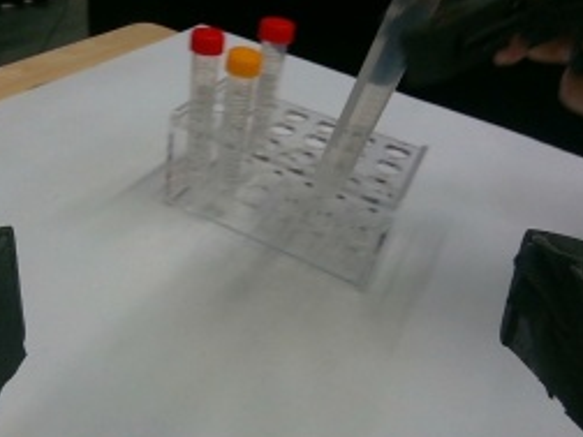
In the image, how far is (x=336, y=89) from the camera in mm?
579

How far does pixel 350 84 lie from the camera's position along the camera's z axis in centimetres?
59.4

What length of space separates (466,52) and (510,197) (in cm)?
28.6

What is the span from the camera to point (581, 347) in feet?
0.258

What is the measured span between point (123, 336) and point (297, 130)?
0.175 metres

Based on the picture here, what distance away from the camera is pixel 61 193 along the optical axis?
0.349 metres

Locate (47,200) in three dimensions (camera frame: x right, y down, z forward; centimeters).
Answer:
(-17.5, -1.4, 34.0)

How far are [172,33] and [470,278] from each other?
51.6 centimetres

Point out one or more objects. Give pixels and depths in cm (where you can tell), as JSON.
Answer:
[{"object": "tube", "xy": [385, 61], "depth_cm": 21.3}, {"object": "clear rack", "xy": [327, 200]}]

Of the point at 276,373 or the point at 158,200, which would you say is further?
the point at 158,200

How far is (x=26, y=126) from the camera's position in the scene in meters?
0.407

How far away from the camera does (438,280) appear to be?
1.178 feet

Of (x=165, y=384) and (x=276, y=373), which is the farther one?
(x=276, y=373)

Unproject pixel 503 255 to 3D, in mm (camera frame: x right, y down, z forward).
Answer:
(153, 28, 396)

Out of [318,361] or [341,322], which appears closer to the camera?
[318,361]

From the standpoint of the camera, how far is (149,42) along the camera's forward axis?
2.110 feet

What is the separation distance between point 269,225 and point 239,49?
11.5 cm

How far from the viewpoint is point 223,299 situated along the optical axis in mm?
304
